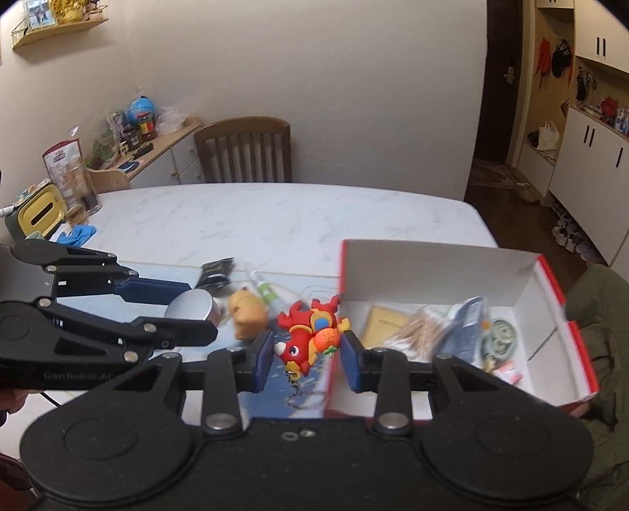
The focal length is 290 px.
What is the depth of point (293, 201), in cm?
62.0
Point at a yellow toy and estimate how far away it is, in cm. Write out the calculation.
Pixel: (248, 315)
Endpoints: (231, 319), (268, 308)
Apparent size = √((268 − 231)² + (319 − 308)²) = 39 px
Physical size ≈ 4.8 cm
Distance from the camera = focal length × physical size / apparent size = 290 × 4.8 / 39 = 35.7 cm
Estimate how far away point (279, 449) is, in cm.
4.9
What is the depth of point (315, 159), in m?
1.275
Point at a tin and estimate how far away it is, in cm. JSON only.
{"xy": [193, 309], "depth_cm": 18.9}
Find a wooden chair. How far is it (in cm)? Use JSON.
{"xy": [244, 153], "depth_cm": 125.1}
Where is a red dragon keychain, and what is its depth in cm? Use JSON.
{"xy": [309, 334], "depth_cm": 14.9}
